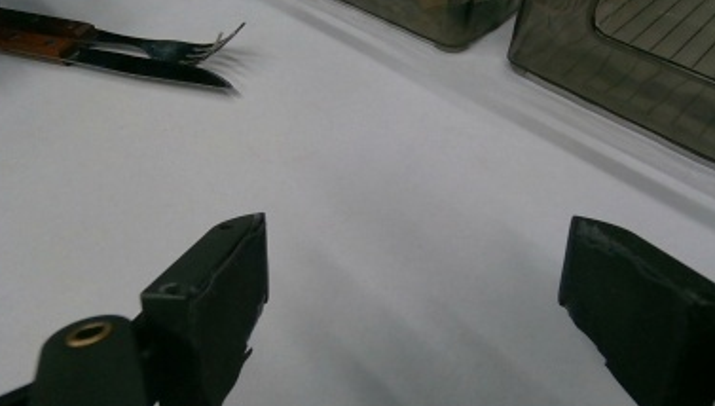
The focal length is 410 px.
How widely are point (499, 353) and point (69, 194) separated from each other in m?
0.18

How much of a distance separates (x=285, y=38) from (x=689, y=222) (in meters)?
0.21

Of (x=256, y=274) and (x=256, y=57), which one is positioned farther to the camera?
(x=256, y=57)

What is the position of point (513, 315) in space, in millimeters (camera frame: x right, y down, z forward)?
(49, 36, 128)

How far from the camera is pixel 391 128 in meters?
0.18

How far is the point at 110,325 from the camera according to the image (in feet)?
0.21

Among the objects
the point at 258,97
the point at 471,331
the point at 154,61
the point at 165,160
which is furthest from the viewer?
the point at 154,61

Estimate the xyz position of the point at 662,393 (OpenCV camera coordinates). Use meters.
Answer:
(0.050, 0.031, 0.065)

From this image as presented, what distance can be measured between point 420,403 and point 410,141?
10.5 cm

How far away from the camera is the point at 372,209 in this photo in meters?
0.16

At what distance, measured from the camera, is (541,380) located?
0.12 meters

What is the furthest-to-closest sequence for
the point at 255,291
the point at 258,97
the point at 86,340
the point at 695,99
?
the point at 258,97, the point at 695,99, the point at 255,291, the point at 86,340

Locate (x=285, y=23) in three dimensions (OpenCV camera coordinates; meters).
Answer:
(-0.043, -0.106, 0.247)

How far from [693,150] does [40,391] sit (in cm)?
20.8

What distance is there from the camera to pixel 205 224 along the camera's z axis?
16.0cm

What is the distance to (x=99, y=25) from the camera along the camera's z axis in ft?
0.87

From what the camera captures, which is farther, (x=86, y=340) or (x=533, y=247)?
(x=533, y=247)

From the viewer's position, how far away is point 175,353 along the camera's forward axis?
64 millimetres

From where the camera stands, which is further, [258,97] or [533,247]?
[258,97]

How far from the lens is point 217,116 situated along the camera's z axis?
19.9 centimetres

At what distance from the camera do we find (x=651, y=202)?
0.15 metres

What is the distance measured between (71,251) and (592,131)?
0.21 metres

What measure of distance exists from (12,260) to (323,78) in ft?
0.49
